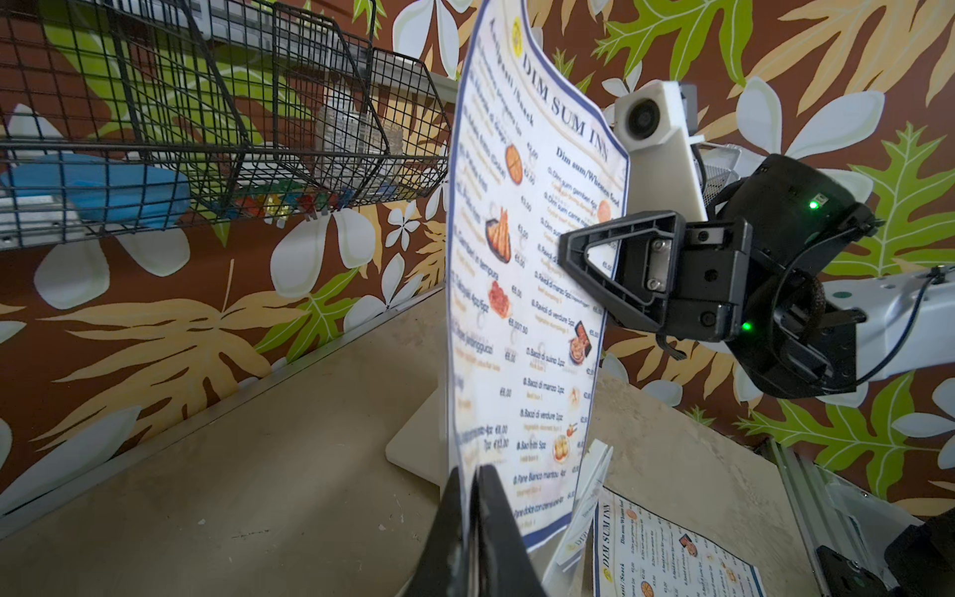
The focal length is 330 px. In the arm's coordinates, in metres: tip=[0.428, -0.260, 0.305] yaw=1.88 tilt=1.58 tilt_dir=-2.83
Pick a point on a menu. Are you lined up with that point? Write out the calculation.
Menu: pixel (538, 156)
Going straight down, the gripper lands at: (475, 484)
Error right in the image ~ 0.010 m
Error up in the image ~ 0.093 m
Image right, in the arm's axes = (cos(yaw), sin(yaw)) = (cos(1.88), sin(1.88)) = (-0.304, 0.953)
Image up, in the arm's axes = (-sin(yaw), cos(yaw)) = (-0.953, -0.304)
Move = error right * image right + error up * image up = 0.010 * (-0.304, 0.953) + 0.093 * (-0.953, -0.304) = (-0.092, -0.019) m
Goal = tip + move = (0.428, -0.260) + (-0.092, -0.019) = (0.336, -0.279) m
Distance to move = sqrt((-0.092)**2 + (-0.019)**2) = 0.094 m
Lined up (within 0.02 m)? 0.094 >= 0.02, so no
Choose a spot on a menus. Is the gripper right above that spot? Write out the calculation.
Menus: pixel (651, 558)
Going straight down, the gripper lands at: (475, 484)
Error right in the image ~ 0.283 m
Error up in the image ~ 0.160 m, ignoring height (the point only appears below the landing spot because of the viewpoint)
Image right, in the arm's axes = (cos(yaw), sin(yaw)) = (cos(1.88), sin(1.88)) = (-0.304, 0.953)
Image up, in the arm's axes = (-sin(yaw), cos(yaw)) = (-0.953, -0.304)
Move = error right * image right + error up * image up = 0.283 * (-0.304, 0.953) + 0.160 * (-0.953, -0.304) = (-0.239, 0.221) m
Goal = tip + move = (0.428, -0.260) + (-0.239, 0.221) = (0.189, -0.039) m
Distance to move = sqrt((-0.239)**2 + 0.221**2) = 0.326 m
Lined up (within 0.02 m)? 0.326 >= 0.02, so no
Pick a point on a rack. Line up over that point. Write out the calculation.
Rack: pixel (200, 110)
Going straight down, the gripper lands at: (475, 484)
Error right in the image ~ -0.253 m
Error up in the image ~ 0.262 m
Image right, in the arm's axes = (cos(yaw), sin(yaw)) = (cos(1.88), sin(1.88)) = (-0.304, 0.953)
Image up, in the arm's axes = (-sin(yaw), cos(yaw)) = (-0.953, -0.304)
Move = error right * image right + error up * image up = -0.253 * (-0.304, 0.953) + 0.262 * (-0.953, -0.304) = (-0.173, -0.321) m
Goal = tip + move = (0.428, -0.260) + (-0.173, -0.321) = (0.255, -0.581) m
Distance to move = sqrt((-0.173)**2 + (-0.321)**2) = 0.365 m
Already lined up (within 0.02 m)? 0.365 >= 0.02, so no
